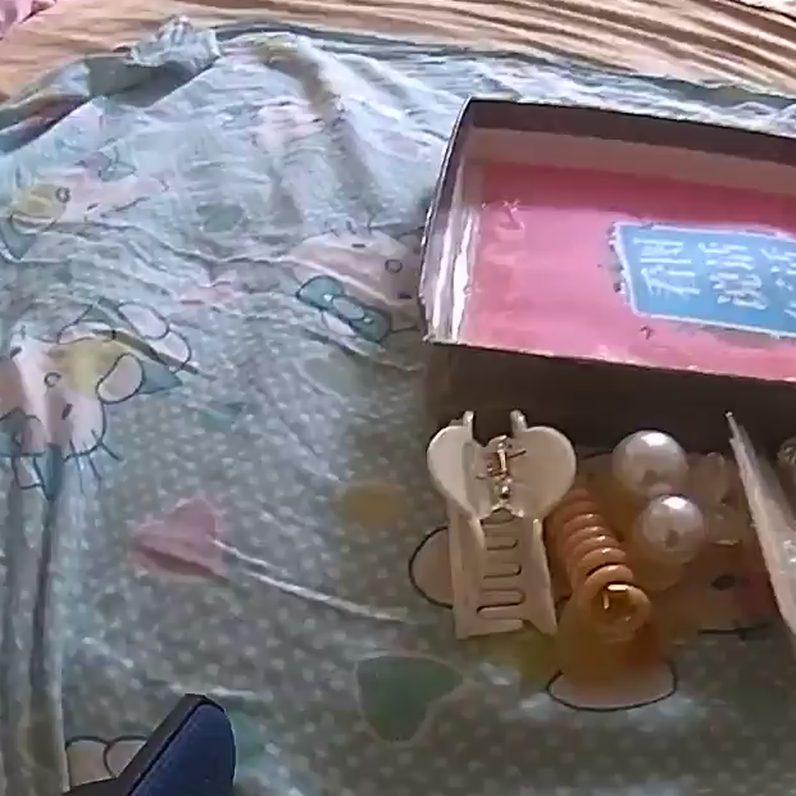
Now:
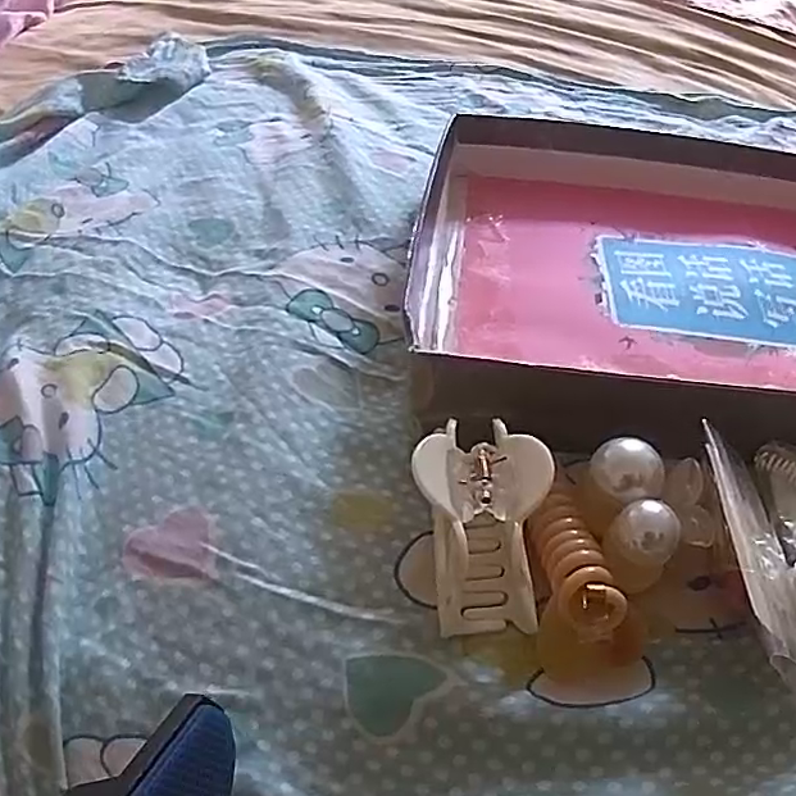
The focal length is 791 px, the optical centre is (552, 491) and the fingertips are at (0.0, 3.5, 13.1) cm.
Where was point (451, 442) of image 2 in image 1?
[468, 435]
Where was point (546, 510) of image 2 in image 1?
[566, 506]
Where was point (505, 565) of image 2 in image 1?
[523, 563]
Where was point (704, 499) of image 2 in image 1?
[729, 495]
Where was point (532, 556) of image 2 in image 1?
[551, 554]
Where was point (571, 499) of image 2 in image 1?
[591, 494]
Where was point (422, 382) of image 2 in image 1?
[437, 372]
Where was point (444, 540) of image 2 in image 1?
[460, 536]
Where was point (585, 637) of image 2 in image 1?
[606, 638]
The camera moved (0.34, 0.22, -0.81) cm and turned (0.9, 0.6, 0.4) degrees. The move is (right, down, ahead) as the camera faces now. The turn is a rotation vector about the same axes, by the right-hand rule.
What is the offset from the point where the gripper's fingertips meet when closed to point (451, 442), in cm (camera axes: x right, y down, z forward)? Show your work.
Same point in image 1: (468, 435)
Lens distortion: small
Without the rotation = (468, 435) rotated by (-0.9, -0.6, -0.4) degrees = (459, 448)
Parallax in x = 459 - 451 = 8 px, too small to triangulate
Depth ≈ 23.1 cm
Right of the camera = (x - centre x) * depth / focal length = (451 - 552) * 23.1 / 791 = -2.9 cm
Down from the camera = (y - centre y) * depth / focal length = (442 - 491) * 23.1 / 791 = -1.4 cm
From the fingertips = (right, down, depth) - fingertips = (-2.9, -1.4, 23.1) - (0.0, 3.5, 13.1) = (-2.9, -4.9, 10.0) cm
Would closing now pinch that exact spot? no
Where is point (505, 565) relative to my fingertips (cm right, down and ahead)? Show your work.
Same point in image 1: (523, 563)
Lens distortion: too large to triangulate
Depth ≈ 22.1 cm
Right of the camera = (x - centre x) * depth / focal length = (505 - 552) * 22.1 / 791 = -1.3 cm
Down from the camera = (y - centre y) * depth / focal length = (565 - 491) * 22.1 / 791 = 2.1 cm
From the fingertips = (right, down, depth) - fingertips = (-1.3, 2.1, 22.1) - (0.0, 3.5, 13.1) = (-1.3, -1.4, 9.0) cm
Would closing now pinch that exact spot? no
